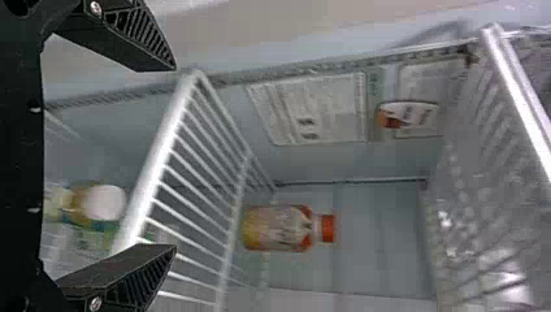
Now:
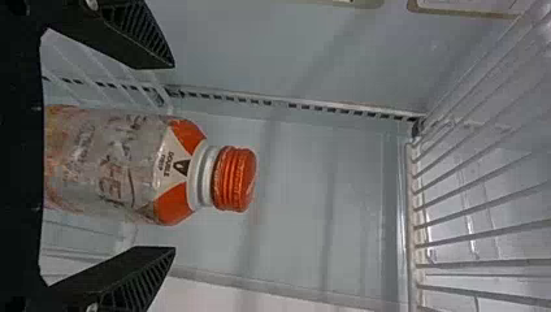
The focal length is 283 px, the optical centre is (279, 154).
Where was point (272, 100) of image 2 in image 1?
[335, 181]
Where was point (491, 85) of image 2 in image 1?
[443, 167]
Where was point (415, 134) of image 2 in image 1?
[424, 189]
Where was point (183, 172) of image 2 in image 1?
[309, 227]
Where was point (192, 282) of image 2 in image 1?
[308, 292]
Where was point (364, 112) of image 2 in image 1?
[391, 180]
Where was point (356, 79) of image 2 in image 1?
[380, 166]
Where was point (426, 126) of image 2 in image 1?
[430, 184]
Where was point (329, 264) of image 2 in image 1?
[387, 275]
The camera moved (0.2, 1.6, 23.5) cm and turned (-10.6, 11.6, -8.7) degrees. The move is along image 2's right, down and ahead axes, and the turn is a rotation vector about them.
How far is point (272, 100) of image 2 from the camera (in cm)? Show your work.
Match in image 1: (335, 181)
Lens distortion: small
Corrected for the turn = (335, 181) rotated by (10.6, -11.6, 8.7) degrees = (276, 132)
Shift in y = 132 - 100 = 32 px
Pixels from centre = 132 - 154 = -22 px
Depth = (focal length * move down - pixels from centre * move ahead) / shift = (283 * 1.6 - (-22) * 23.5) / 32 = (452.8 - (-517)) / 32 = 969.8 / 32 = 30.3 cm
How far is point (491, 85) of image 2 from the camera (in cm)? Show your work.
Match in image 1: (443, 167)
Lens distortion: small
Corrected for the turn = (443, 167) rotated by (10.6, -11.6, 8.7) degrees = (374, 134)
Shift in x = 374 - 491 = -117 px
Pixels from centre = 374 - 279 = 95 px
Depth = (focal length * move right - pixels from centre * move ahead) / shift = (283 * 0.2 - 95 * 23.5) / (-117) = (56.6 - 2232.5) / (-117) = -2175.9 / (-117) = 18.6 cm
